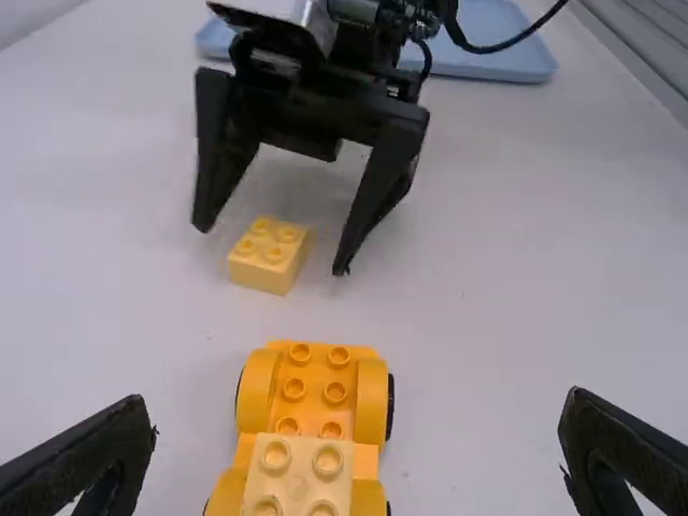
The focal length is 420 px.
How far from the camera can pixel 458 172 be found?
0.315 meters

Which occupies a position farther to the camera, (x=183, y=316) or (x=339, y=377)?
(x=183, y=316)

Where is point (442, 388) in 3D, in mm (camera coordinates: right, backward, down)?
(41, -192, 58)

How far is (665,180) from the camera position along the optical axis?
0.326 meters

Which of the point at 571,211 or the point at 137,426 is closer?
the point at 137,426

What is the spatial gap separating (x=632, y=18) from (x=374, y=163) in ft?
1.716

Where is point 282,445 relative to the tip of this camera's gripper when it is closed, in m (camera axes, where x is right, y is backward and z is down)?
(-0.023, -0.038, 0.024)

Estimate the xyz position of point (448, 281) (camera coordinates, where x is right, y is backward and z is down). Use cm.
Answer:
(5.4, -23.9, 1.1)

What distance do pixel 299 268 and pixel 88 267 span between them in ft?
0.384

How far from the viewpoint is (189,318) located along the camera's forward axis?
21.1cm

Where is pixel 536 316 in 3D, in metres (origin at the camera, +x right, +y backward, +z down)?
(0.098, -0.224, 0.029)

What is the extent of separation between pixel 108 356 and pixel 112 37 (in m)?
0.428

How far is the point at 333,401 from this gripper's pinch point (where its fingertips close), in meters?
0.067

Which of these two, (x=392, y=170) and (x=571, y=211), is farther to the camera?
(x=571, y=211)

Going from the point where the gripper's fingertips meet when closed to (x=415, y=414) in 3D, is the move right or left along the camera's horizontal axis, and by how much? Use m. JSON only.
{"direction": "right", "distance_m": 0.027}

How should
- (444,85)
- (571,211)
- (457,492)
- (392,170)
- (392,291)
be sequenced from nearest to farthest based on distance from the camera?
(457,492), (392,170), (392,291), (571,211), (444,85)

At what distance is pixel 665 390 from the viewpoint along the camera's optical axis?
19.7cm

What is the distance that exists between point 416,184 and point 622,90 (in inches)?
12.10

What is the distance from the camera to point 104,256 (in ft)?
0.776

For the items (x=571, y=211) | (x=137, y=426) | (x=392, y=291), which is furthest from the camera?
(x=571, y=211)

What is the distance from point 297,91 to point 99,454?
17.9 cm

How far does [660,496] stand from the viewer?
0.065 meters

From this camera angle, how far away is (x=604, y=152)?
35.0 centimetres

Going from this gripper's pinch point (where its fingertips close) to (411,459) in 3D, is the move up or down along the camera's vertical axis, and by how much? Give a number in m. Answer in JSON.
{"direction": "down", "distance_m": 0.046}

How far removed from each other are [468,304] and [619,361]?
7.8 centimetres

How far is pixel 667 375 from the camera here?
203 mm

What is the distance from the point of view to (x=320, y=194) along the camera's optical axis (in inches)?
11.32
